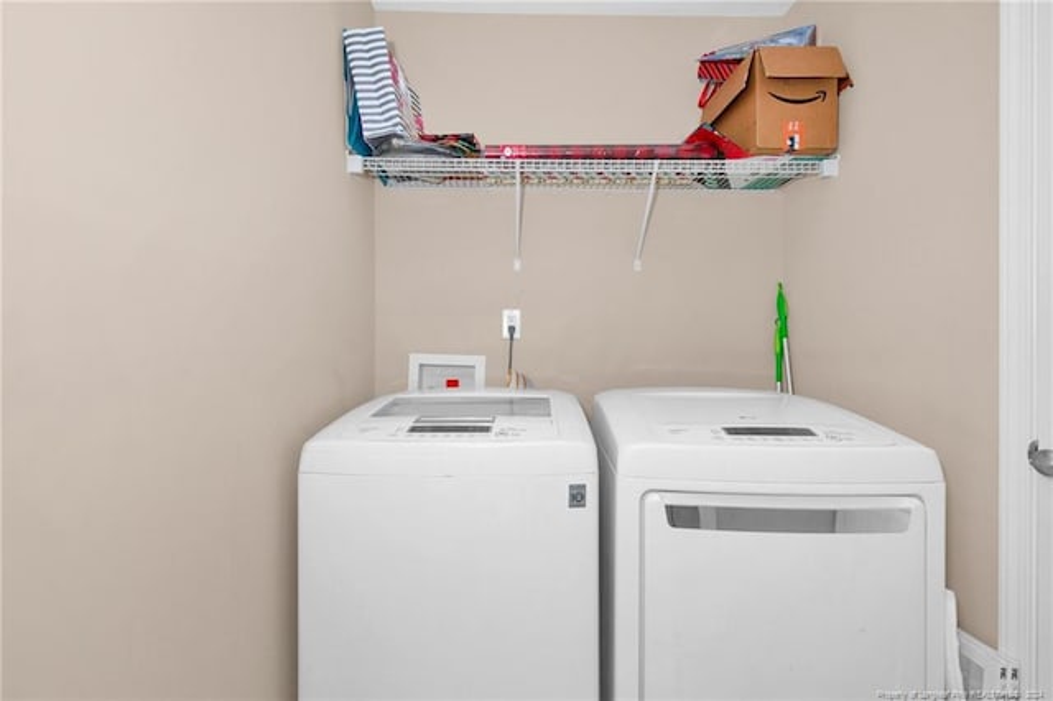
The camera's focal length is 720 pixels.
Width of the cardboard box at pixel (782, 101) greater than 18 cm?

Yes

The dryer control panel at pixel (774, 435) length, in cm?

49.5

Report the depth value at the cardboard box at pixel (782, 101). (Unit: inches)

76.2

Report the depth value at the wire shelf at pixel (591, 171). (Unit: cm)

213.6

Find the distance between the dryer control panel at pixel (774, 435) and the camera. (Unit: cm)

159.2

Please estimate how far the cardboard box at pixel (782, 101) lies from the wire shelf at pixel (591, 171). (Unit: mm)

550

